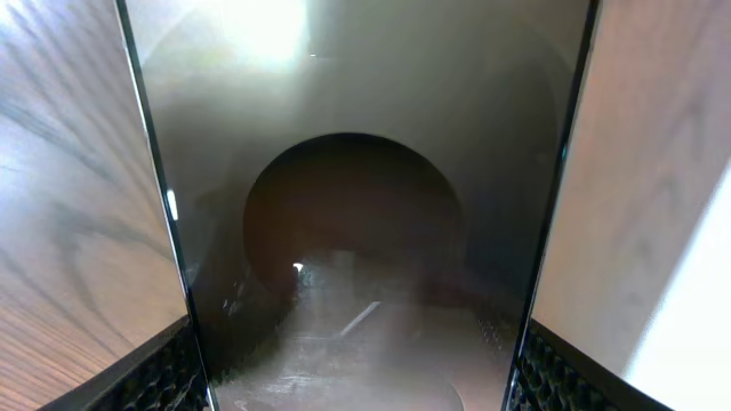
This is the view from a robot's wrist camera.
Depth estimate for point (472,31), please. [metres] Depth: 0.064m.
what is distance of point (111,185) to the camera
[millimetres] Around 196mm.
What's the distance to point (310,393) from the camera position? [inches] It's 3.8in away.
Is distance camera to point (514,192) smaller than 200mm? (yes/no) yes
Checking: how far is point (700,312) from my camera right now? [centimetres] Around 56.2cm.
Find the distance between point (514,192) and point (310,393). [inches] roughly 2.8in
